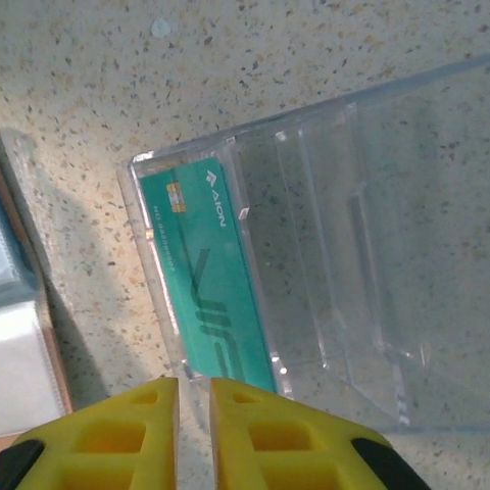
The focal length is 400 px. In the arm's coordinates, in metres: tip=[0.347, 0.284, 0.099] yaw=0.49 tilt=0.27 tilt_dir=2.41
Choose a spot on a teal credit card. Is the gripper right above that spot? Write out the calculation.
Teal credit card: pixel (207, 276)
Where the gripper would land: (207, 311)
Gap right in the picture ≈ 0.000 m
Gap up in the picture ≈ 0.013 m
Picture right, in the arm's axes = (cos(yaw), sin(yaw)) = (cos(0.49), sin(0.49)) = (0.882, 0.471)
Picture up, in the arm's axes = (-sin(yaw), cos(yaw)) = (-0.471, 0.882)
Move = gap right * picture right + gap up * picture up = 0.000 * (0.882, 0.471) + 0.013 * (-0.471, 0.882) = (-0.006, 0.011) m
New position = tip + move = (0.347, 0.284) + (-0.006, 0.011) = (0.341, 0.295) m
Length of the move = sqrt((-0.006)^2 + 0.011^2) = 0.013 m
Lined up (within 0.02 m)? 0.013 < 0.02, so yes
